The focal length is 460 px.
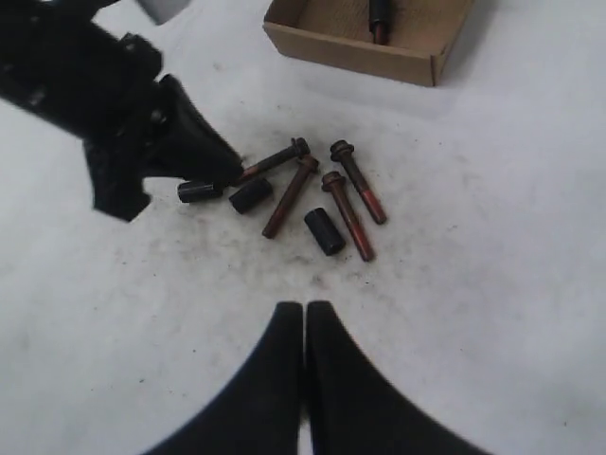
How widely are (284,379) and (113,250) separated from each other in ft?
1.21

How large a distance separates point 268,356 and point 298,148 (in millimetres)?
299

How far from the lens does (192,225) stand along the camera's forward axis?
39.7cm

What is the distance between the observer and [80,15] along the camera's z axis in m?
0.24

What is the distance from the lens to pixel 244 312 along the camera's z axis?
0.35 m

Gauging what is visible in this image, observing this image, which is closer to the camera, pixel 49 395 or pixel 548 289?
pixel 548 289

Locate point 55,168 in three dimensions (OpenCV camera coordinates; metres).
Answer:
(-0.248, -0.038, 0.466)

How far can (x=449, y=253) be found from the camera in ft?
1.07

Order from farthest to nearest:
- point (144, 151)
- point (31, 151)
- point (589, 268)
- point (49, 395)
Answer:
point (31, 151)
point (49, 395)
point (589, 268)
point (144, 151)

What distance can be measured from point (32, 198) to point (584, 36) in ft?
1.66

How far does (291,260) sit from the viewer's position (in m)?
0.36

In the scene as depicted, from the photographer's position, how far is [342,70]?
40.8 centimetres

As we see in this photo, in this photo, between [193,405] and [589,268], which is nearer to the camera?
[589,268]

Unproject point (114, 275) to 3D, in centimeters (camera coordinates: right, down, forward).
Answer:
(-16.4, 5.9, 40.1)

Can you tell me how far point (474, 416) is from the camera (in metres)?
0.29

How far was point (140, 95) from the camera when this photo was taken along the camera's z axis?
25.5 centimetres

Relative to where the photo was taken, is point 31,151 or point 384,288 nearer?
point 384,288

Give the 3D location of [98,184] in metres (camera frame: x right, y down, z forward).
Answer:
(-0.109, -0.012, 0.247)

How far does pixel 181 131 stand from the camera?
0.901ft

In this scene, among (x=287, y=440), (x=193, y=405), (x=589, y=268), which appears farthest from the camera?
(x=193, y=405)

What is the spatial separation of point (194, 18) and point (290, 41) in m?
0.14

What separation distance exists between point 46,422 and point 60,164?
0.777ft
